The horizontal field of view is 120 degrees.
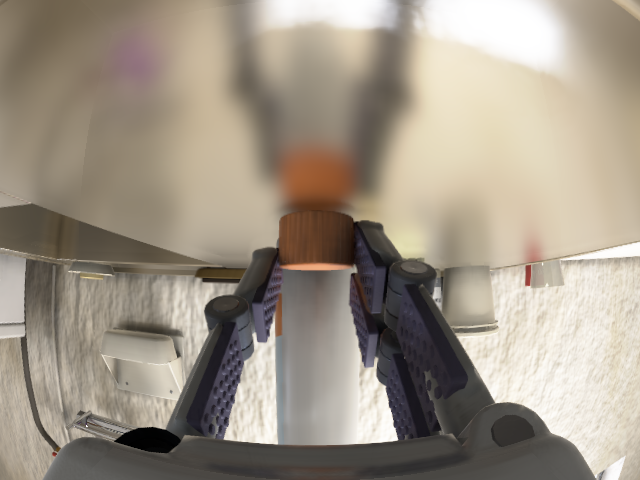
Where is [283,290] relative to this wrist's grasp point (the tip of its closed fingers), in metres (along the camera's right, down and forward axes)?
(-0.020, 0.012, 0.050)

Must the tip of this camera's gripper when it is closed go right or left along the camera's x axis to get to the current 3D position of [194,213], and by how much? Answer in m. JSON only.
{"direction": "left", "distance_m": 0.060}

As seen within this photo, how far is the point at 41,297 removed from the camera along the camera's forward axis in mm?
583

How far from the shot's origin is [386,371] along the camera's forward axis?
0.099 meters

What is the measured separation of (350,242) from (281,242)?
3.0 cm

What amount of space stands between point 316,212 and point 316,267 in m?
0.025

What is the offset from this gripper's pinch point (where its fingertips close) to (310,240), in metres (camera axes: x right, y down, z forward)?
(-0.002, -0.018, -0.007)

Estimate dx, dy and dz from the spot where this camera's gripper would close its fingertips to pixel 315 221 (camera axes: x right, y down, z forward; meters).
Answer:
(-0.001, -0.026, -0.006)

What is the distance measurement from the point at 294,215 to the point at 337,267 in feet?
0.098

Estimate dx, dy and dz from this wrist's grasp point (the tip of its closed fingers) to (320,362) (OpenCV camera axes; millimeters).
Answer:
(2, 52, 37)

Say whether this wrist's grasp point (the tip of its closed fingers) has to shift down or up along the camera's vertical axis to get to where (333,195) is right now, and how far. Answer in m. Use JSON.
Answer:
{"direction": "up", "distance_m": 0.036}

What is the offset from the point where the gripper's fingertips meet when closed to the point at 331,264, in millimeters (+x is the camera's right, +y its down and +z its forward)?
(6, -9, -7)

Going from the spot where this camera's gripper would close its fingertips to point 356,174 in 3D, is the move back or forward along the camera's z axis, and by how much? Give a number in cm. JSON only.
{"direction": "back", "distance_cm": 3.4}

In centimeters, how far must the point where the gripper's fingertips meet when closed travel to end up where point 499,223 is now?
11.7

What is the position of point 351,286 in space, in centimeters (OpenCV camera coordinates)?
(1.5, 2.2, 14.3)

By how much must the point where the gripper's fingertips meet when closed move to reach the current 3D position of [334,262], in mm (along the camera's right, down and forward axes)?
(7, -9, -7)

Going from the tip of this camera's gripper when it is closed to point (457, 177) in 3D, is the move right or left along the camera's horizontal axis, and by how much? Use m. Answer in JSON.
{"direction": "right", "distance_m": 0.047}

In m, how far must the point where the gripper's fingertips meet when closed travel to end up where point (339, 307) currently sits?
0.055

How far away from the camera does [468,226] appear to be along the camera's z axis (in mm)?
171

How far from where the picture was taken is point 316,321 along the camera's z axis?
0.558 feet
